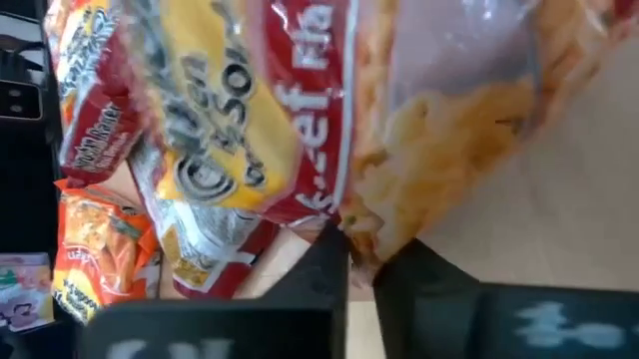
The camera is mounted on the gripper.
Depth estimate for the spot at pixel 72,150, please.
16.0cm.
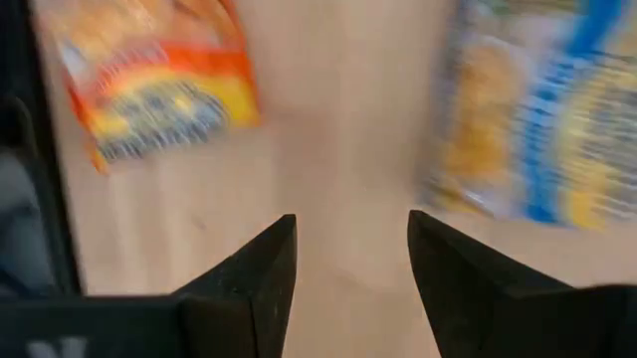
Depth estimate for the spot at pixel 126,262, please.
27.4cm.
